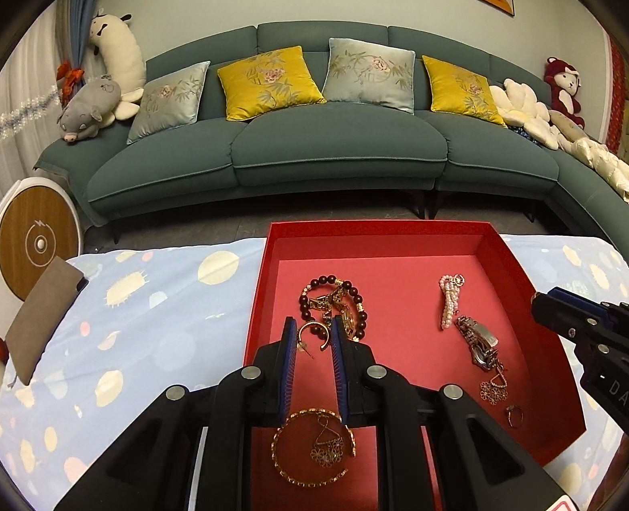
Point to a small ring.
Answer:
(514, 415)

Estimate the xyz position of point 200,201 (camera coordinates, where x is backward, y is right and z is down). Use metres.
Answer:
(-0.817, -0.410, -0.195)

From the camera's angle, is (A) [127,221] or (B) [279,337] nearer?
(B) [279,337]

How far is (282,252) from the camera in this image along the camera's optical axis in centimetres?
25.7

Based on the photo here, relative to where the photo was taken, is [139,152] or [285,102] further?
[285,102]

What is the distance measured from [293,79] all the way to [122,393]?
1.15 metres

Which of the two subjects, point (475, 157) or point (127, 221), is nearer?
point (475, 157)

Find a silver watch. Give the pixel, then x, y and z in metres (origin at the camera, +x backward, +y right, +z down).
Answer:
[477,341], at (-0.171, 0.140, 0.072)

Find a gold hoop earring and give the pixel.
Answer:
[313,335]

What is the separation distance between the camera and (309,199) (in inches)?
43.07

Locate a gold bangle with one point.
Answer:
(312, 447)

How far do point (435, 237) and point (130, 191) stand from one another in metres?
0.95

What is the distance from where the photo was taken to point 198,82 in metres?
0.88

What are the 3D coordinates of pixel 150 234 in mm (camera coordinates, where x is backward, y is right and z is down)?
(-997, -780, -106)

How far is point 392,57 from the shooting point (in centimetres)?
83.8

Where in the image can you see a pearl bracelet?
[450, 298]

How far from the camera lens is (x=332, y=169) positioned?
0.72 metres

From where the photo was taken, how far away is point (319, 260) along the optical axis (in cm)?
26.2

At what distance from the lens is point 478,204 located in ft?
3.44

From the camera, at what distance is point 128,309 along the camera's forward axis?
218mm

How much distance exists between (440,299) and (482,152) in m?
0.79

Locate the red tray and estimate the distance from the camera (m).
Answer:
(508, 256), 0.196 m

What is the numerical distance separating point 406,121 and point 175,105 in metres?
0.98
